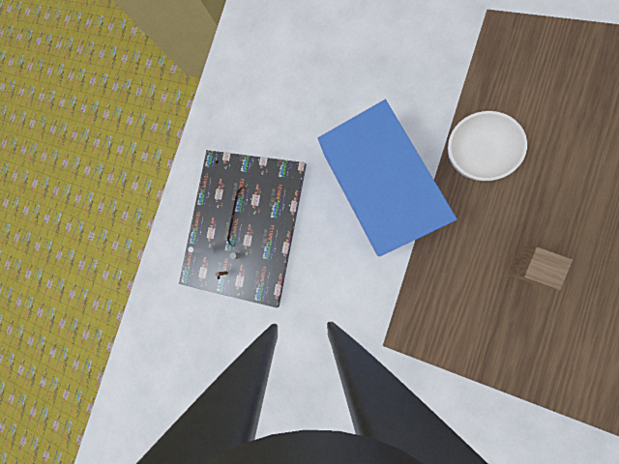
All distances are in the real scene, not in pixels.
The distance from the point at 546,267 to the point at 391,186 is 184 millimetres.
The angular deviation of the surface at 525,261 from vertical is 1 deg.
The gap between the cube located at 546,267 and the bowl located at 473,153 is 83 millimetres.
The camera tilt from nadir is 12 deg.
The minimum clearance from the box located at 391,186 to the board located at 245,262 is 28 millimetres.
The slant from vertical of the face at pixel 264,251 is 90 deg.
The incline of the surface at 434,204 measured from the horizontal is 0 deg.
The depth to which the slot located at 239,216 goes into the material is 7 millimetres.
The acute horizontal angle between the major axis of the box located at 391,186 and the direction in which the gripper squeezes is 65 deg.
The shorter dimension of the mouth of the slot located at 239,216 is 24 millimetres.
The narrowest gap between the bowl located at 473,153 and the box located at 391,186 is 39 millimetres.
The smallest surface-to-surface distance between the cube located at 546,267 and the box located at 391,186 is 90 millimetres.
